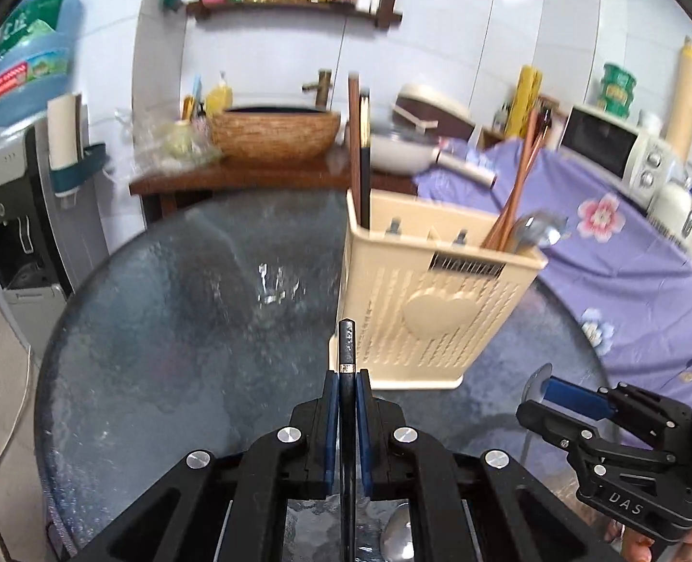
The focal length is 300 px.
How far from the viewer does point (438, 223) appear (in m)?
0.23

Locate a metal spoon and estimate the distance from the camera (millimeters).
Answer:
[538,231], 198 millimeters

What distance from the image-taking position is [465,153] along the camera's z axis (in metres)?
0.79

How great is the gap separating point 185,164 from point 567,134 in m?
1.29

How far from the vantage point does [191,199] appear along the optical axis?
733 millimetres

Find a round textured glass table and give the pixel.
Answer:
(166, 363)

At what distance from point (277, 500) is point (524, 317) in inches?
17.12

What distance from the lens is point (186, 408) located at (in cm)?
21.3

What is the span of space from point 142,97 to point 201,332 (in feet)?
2.55

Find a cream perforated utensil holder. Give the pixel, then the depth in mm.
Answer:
(427, 315), 203 mm

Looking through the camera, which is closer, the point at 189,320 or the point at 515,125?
the point at 189,320

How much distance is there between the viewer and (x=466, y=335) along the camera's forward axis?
221 millimetres

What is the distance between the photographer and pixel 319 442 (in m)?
0.07

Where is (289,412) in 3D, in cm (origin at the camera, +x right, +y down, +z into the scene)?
(-4.9, 11.1, 23.0)

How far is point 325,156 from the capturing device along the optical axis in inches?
34.29

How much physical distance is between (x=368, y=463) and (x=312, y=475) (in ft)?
0.05

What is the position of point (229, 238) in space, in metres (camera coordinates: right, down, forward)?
(-0.181, -0.069, 0.433)

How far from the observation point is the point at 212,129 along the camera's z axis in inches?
27.93

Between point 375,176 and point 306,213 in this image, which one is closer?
point 306,213

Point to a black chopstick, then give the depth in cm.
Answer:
(347, 349), 12.9 cm

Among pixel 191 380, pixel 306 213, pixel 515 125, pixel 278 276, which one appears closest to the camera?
pixel 191 380
